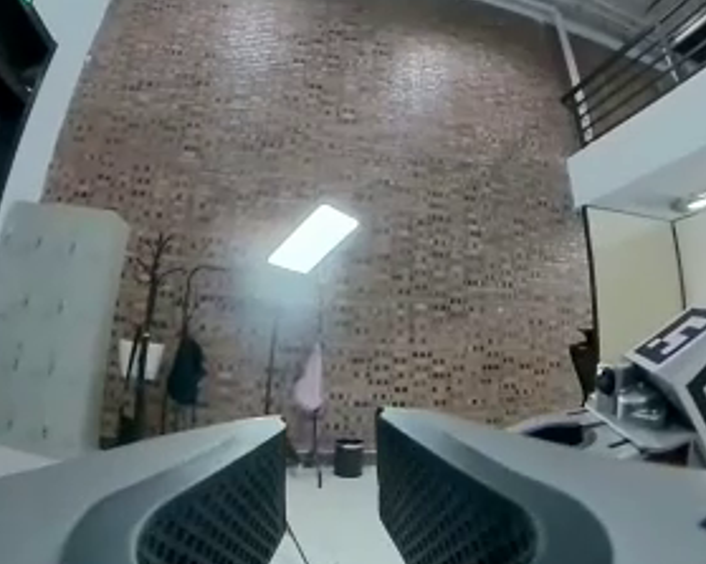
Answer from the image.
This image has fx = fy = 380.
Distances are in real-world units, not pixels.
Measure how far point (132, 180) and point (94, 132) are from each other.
0.66 m.
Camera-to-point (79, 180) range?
2.80 m.
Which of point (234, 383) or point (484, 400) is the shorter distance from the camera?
Point (234, 383).
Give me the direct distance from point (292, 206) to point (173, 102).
1.53 m.
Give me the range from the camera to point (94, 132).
2.88 m.
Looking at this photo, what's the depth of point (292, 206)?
3.22 m.
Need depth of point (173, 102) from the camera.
3.09 m.
